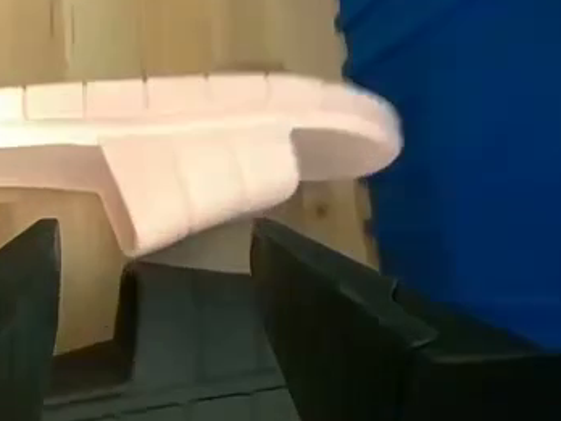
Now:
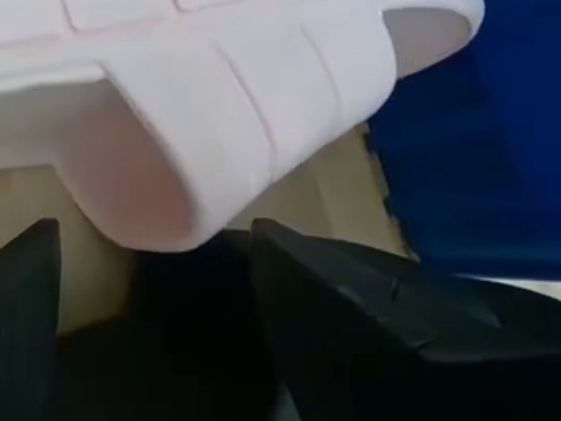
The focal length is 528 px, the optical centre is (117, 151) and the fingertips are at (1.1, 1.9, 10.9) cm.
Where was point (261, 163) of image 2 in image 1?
[176, 215]
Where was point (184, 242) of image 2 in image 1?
[132, 254]
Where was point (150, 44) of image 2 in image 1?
[129, 130]
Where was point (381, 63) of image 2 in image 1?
[280, 163]
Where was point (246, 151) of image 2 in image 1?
[169, 205]
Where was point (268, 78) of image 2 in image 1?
[194, 162]
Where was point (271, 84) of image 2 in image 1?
[195, 166]
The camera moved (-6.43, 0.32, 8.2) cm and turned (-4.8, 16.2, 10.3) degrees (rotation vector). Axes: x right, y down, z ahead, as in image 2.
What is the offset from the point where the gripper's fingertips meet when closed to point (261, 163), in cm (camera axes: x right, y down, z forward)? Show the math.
Same point in image 1: (176, 215)
Lens distortion: small
Without the rotation = (176, 215) rotated by (4.8, -16.2, -10.3) degrees = (33, 173)
Parallax in x = 33 - 261 = -228 px
Pixels from centre = 33 - 117 = -84 px
Depth = (focal length * move right - pixels from centre * move ahead) / parallax = (528 * (-6.43) - (-84) * 8.2) / (-228) = (-3395.04 - (-688.8)) / (-228) = -2706.24 / (-228) = 11.9 cm
Right of the camera = (x - centre x) * depth / focal length = (261 - 117) * 11.9 / 528 = 3.2 cm
Down from the camera = (y - centre y) * depth / focal length = (163 - 151) * 11.9 / 528 = 0.3 cm
From the fingertips = (right, down, depth) - fingertips = (3.2, 0.3, 11.9) - (1.1, 1.9, 10.9) = (2.1, -1.6, 1.0) cm
Is that point where the fingertips would close? maybe
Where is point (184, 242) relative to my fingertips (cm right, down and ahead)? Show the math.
Same point in image 1: (132, 254)
Lens distortion: small
Without the rotation = (132, 254) rotated by (4.8, -16.2, -10.3) degrees = (-4, 220)
Parallax in x = -4 - 184 = -188 px
Pixels from centre = -4 - 117 = -121 px
Depth = (focal length * move right - pixels from centre * move ahead) / parallax = (528 * (-6.43) - (-121) * 8.2) / (-188) = (-3395.04 - (-992.2)) / (-188) = -2402.84 / (-188) = 12.8 cm
Right of the camera = (x - centre x) * depth / focal length = (184 - 117) * 12.8 / 528 = 1.6 cm
Down from the camera = (y - centre y) * depth / focal length = (242 - 151) * 12.8 / 528 = 2.2 cm
From the fingertips = (right, down, depth) - fingertips = (1.6, 2.2, 12.8) - (1.1, 1.9, 10.9) = (0.5, 0.3, 1.9) cm
Is that point where the fingertips would close? no
